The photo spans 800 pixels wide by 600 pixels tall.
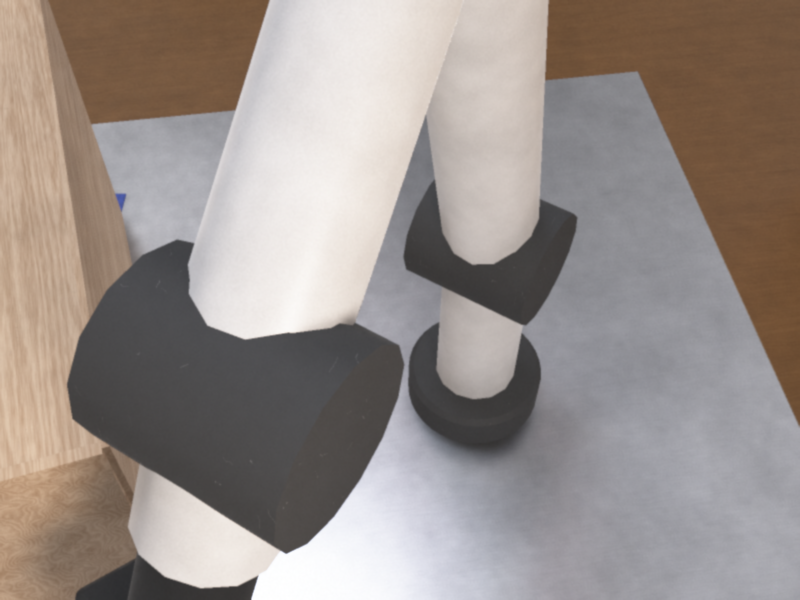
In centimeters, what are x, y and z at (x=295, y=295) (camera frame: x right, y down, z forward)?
(-3.3, -0.1, 30.2)

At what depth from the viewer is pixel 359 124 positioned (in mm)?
295

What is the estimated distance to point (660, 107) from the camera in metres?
1.87

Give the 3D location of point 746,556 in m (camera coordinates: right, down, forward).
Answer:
(0.253, 0.187, 0.688)

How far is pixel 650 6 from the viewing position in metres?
2.07

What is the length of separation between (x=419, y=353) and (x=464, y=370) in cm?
6.2

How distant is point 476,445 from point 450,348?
0.10 meters

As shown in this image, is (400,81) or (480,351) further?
(480,351)

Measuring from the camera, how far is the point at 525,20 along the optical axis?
0.40 m

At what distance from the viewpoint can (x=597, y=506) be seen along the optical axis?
0.71 metres

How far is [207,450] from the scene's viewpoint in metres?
0.30

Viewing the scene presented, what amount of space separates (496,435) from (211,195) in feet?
1.51

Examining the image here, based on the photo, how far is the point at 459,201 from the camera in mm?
529

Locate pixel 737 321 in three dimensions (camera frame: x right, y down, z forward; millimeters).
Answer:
(292, 19, 814)

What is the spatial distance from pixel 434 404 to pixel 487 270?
171 millimetres

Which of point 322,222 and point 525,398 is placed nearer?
point 322,222

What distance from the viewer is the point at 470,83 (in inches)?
16.92

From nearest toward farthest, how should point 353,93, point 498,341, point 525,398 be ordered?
point 353,93, point 498,341, point 525,398

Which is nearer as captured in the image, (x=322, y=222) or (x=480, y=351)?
(x=322, y=222)

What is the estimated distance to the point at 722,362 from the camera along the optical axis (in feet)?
2.59

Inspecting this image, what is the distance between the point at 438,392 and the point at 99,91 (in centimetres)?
141.3

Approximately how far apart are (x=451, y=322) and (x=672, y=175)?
0.37 metres

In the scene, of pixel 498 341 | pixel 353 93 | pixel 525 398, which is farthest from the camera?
pixel 525 398
